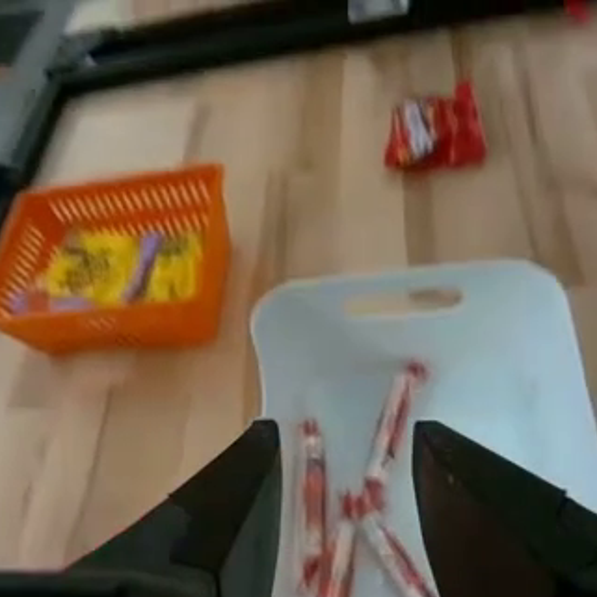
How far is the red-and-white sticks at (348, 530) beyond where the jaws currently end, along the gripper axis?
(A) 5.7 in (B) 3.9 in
A
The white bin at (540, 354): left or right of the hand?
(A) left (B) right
B
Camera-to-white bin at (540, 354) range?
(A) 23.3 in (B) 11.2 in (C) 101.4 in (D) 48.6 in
B
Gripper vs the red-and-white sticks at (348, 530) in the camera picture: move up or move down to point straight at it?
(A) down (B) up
A
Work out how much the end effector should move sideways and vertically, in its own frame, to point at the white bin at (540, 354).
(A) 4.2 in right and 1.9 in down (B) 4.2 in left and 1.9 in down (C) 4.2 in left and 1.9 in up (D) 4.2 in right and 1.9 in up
A
